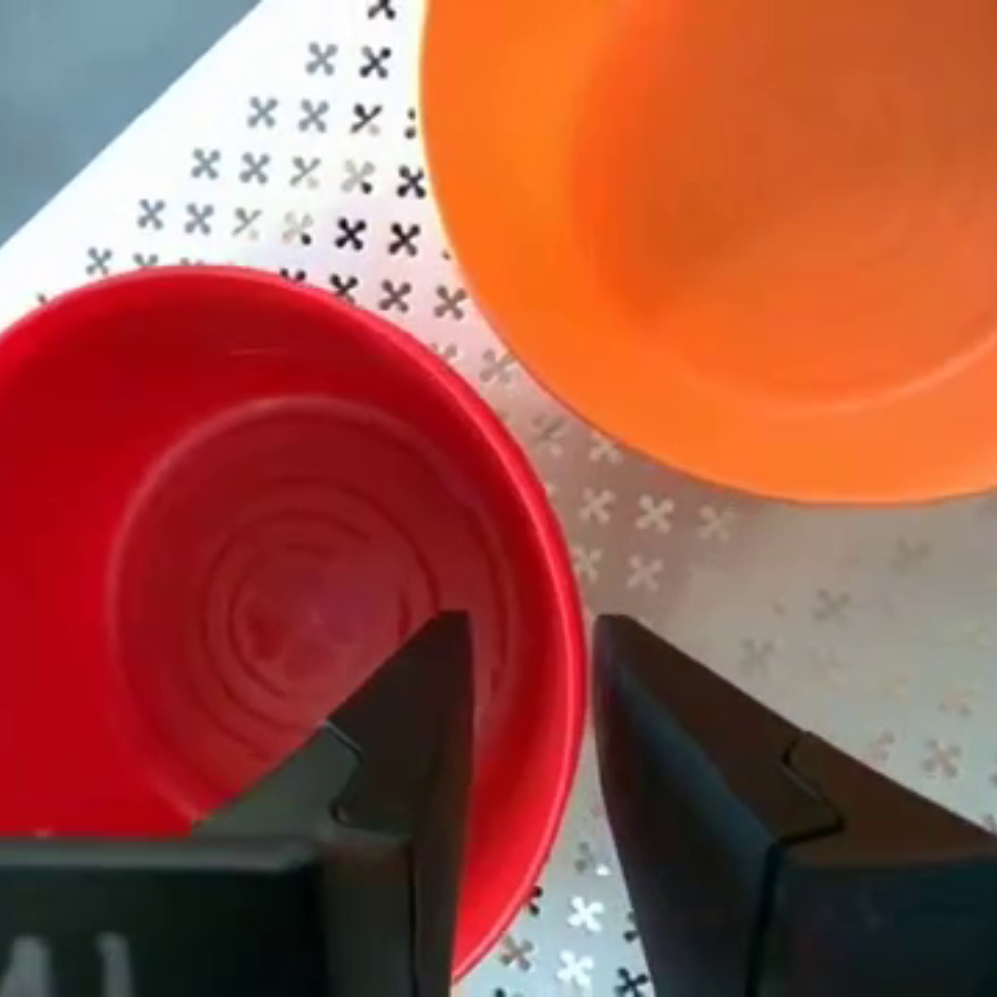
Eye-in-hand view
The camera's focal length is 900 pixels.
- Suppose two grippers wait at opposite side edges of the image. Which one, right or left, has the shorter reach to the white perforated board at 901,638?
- Right.
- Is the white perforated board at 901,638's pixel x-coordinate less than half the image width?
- No.
